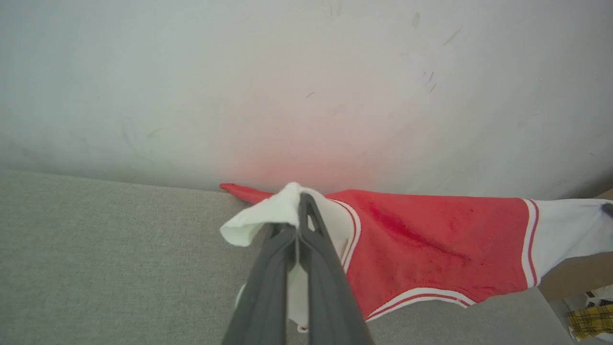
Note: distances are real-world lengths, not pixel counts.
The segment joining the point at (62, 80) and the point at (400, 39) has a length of 42.2 centimetres.
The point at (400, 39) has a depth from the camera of 28.1 centimetres.
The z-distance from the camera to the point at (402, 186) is 52.0 centimetres.
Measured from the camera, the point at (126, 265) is 22.0 centimetres away.
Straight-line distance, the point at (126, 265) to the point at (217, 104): 21.7 centimetres.
